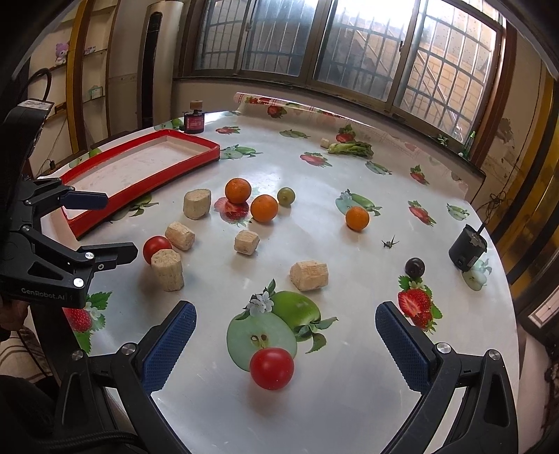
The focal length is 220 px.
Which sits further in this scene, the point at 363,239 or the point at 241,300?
the point at 363,239

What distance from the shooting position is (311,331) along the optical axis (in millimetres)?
178

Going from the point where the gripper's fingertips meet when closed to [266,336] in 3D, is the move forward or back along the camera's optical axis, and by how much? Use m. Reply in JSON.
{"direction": "forward", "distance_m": 0.038}

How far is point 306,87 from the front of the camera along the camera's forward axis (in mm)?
1187

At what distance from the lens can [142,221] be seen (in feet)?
0.75

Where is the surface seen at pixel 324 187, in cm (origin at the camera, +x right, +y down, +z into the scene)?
(7.0, -9.5, 36.9)

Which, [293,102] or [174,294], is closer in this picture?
[174,294]

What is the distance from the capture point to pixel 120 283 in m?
0.16

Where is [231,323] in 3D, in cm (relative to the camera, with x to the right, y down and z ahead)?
(-4.6, 7.0, 16.9)

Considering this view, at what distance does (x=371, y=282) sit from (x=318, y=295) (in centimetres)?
7.1

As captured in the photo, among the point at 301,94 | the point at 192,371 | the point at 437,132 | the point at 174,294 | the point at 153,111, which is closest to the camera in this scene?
the point at 192,371

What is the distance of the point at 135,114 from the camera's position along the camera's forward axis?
1536mm

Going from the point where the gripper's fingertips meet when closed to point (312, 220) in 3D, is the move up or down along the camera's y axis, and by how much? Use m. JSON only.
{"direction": "up", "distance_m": 0.063}

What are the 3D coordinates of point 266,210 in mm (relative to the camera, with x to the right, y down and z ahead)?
(-22, -36, 253)

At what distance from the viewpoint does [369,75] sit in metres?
1.10

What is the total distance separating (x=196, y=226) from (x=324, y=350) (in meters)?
0.19

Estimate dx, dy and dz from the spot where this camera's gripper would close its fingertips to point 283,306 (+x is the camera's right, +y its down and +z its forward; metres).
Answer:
(-0.003, 0.023, 0.062)

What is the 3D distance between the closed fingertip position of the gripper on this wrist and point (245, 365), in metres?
0.07

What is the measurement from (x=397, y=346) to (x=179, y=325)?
102mm

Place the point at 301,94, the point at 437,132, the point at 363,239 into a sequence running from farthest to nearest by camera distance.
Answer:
the point at 301,94, the point at 437,132, the point at 363,239

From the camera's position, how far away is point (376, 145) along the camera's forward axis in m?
0.60

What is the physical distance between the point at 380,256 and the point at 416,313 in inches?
3.57

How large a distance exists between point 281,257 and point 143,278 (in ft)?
0.49

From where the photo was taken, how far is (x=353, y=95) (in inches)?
45.81

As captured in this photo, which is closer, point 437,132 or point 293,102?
point 293,102

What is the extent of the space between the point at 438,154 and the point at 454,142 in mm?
166

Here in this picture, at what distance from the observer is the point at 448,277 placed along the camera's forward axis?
262mm
